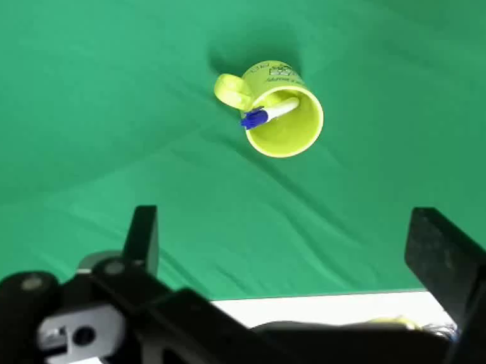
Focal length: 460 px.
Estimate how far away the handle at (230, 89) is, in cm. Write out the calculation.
Real span ≈ 4.5 cm
Endpoints: (215, 83), (251, 99)
Span in the image = √((251 - 215)² + (99 - 83)²) = 39 px
Distance = focal length × real span / span in the image = 460 × 4.5 / 39 = 53.1 cm
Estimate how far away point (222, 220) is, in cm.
69.9
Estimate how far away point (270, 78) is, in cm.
52.2
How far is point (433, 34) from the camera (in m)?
0.572
